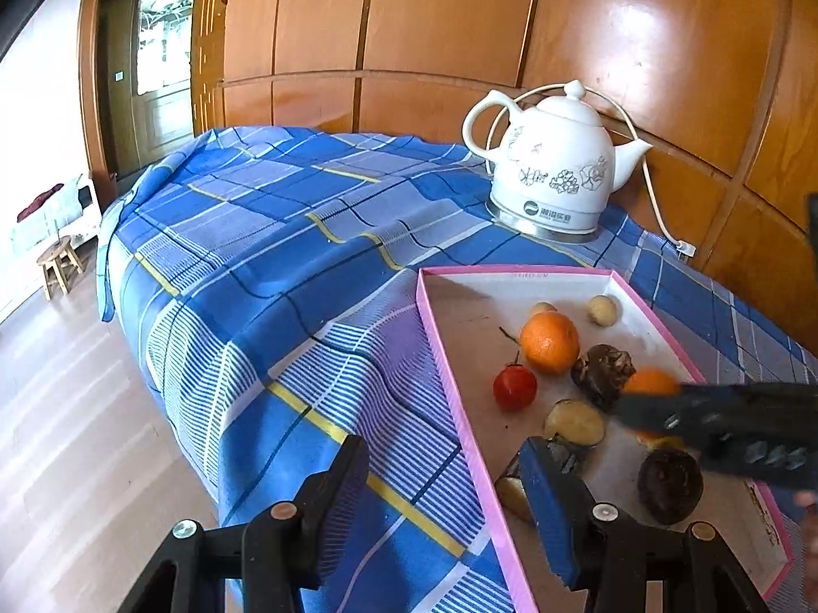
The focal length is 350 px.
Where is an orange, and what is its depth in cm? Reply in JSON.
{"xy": [548, 340], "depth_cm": 20.7}
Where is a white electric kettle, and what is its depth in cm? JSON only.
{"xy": [557, 162], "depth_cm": 32.6}
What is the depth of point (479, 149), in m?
0.39
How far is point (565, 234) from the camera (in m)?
0.38
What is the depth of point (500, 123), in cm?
53.1
